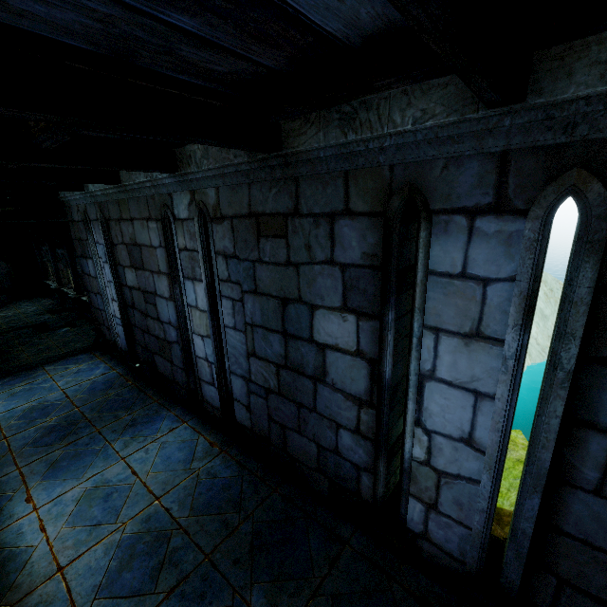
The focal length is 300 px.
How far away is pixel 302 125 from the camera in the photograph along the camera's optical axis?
8.61ft

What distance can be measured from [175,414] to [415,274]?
203 inches

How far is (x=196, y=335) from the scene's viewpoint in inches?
200

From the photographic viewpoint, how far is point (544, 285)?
33625 millimetres

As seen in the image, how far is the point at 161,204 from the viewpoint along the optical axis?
473cm

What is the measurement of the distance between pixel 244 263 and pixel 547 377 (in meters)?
3.15

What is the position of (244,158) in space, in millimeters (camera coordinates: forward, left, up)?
(3158, 617, 1505)

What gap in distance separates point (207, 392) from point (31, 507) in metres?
2.56

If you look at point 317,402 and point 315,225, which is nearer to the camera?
point 315,225

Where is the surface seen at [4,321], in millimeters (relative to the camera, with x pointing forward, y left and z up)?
(14141, 13942, -862)

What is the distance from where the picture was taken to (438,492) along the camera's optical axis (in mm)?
2867

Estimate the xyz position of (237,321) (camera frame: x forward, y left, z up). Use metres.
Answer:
(4.24, 0.92, -0.26)

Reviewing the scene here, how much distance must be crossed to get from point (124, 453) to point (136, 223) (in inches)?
153

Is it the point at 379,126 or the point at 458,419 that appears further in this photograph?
the point at 458,419

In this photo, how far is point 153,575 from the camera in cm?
317

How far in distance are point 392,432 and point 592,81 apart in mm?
3014

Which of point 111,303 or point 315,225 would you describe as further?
point 111,303

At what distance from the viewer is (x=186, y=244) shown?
4.56 m

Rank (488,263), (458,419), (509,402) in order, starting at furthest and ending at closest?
(458,419)
(509,402)
(488,263)

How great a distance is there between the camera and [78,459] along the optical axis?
4727mm

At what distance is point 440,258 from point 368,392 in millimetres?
1516

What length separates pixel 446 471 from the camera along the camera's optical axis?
9.03ft

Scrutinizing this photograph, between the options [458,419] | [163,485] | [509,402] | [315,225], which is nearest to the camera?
[509,402]
